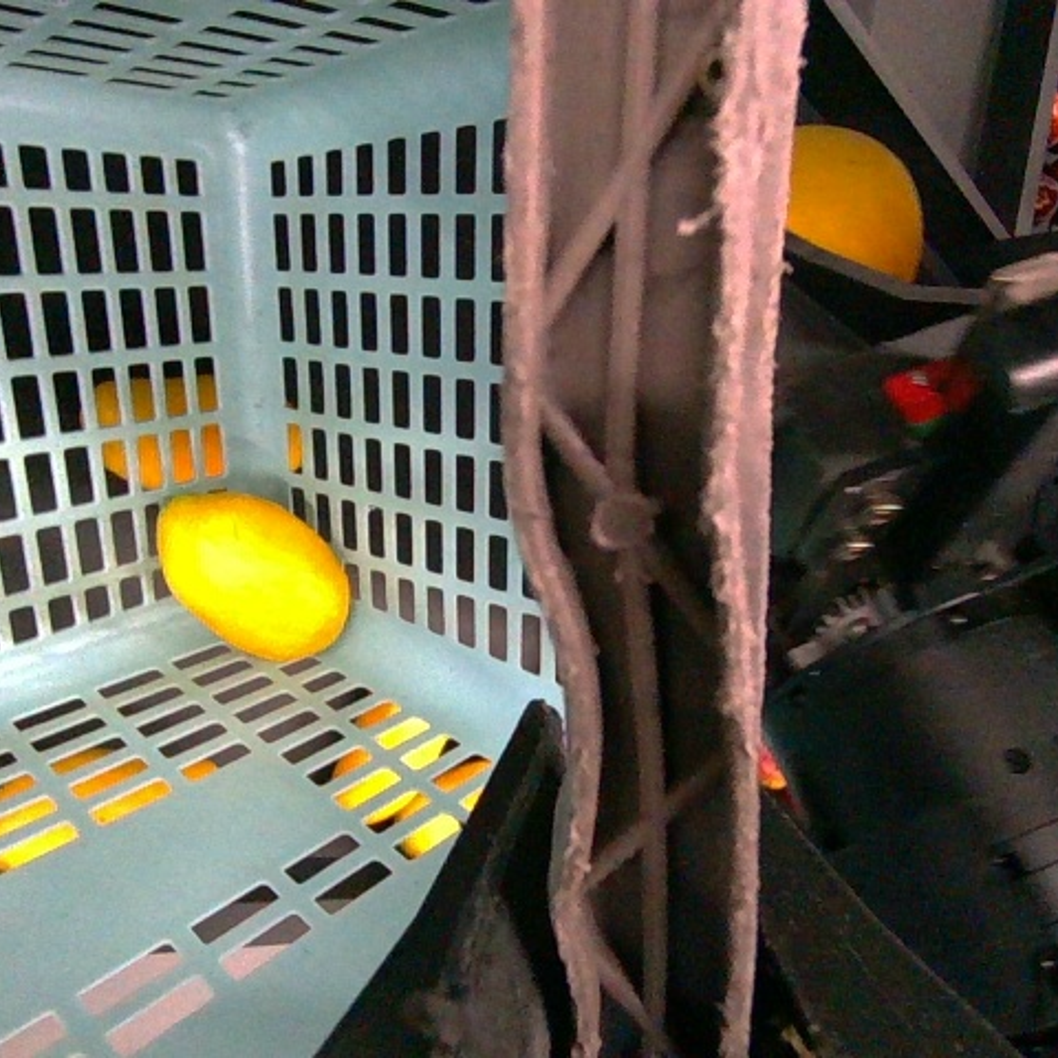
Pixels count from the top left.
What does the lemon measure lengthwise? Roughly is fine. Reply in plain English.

The length of the lemon is about 3 inches.

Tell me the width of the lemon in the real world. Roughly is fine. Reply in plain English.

The lemon measures 2 inches across.

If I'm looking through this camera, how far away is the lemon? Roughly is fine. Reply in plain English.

The distance between the lens and the lemon is 12 inches.

